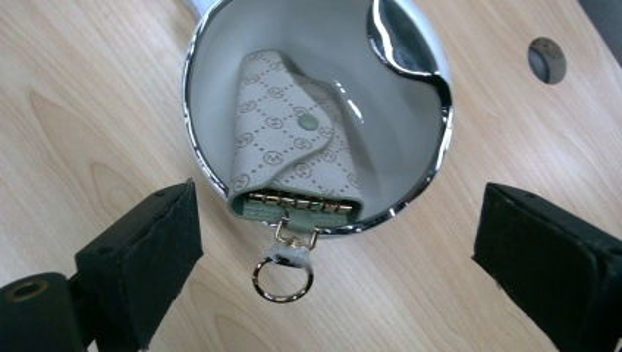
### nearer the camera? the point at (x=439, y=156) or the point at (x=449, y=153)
the point at (x=439, y=156)

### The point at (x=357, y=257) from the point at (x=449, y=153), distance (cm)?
12.0cm

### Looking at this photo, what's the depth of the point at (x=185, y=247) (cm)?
8.5cm

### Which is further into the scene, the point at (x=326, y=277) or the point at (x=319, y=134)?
the point at (x=326, y=277)

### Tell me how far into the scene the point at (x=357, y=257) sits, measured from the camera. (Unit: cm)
23.8cm

